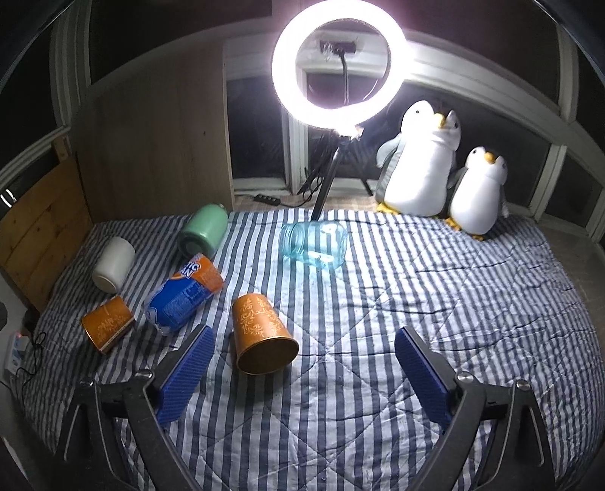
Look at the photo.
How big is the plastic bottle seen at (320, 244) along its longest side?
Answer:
110 millimetres
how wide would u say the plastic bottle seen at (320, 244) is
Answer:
71 millimetres
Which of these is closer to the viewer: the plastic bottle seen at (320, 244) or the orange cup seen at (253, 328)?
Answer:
the orange cup
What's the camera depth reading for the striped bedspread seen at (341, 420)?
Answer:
223 millimetres
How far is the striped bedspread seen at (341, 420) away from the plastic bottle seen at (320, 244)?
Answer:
253 millimetres
